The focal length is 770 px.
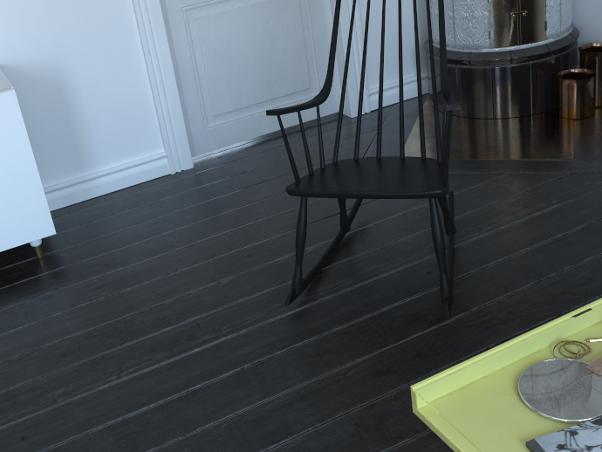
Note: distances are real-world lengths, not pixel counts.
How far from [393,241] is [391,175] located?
0.43m

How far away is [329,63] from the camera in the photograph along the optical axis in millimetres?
2735

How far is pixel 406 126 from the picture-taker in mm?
3935

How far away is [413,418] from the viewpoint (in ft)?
6.73

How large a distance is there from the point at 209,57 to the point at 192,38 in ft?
0.42

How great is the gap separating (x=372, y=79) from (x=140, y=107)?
4.28ft

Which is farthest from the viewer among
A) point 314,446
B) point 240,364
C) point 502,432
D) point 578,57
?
point 502,432

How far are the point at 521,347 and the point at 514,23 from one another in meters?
8.18

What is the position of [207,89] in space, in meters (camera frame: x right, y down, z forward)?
(-0.47, -0.68, 3.80)

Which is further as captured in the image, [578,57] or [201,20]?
[578,57]

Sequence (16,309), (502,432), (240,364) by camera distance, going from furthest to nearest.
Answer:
(502,432)
(16,309)
(240,364)

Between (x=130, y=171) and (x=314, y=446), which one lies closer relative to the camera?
(x=314, y=446)

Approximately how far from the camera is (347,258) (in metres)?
2.82

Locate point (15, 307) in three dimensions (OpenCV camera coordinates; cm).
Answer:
(-106, 30, 281)

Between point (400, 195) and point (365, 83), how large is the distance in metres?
1.90

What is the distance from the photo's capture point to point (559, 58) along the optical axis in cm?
376

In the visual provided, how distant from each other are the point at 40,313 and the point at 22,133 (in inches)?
26.9

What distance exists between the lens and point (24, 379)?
2.41m

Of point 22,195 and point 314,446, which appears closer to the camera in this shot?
point 314,446

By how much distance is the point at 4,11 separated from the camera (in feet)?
10.4

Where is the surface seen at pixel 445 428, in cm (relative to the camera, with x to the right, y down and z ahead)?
(27, 38, 150)

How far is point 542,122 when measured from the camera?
3.72m

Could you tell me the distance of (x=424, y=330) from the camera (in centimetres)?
238
